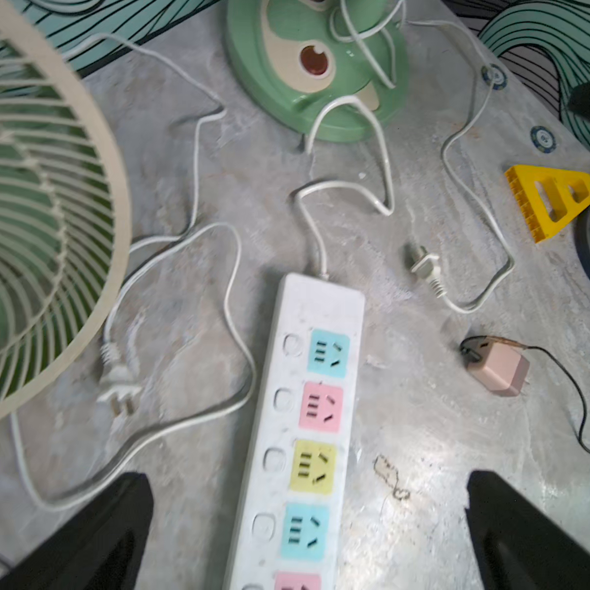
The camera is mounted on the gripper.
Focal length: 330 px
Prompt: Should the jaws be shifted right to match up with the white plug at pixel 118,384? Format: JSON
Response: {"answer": false}

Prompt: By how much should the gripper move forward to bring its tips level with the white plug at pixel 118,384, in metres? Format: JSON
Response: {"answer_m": 0.139}

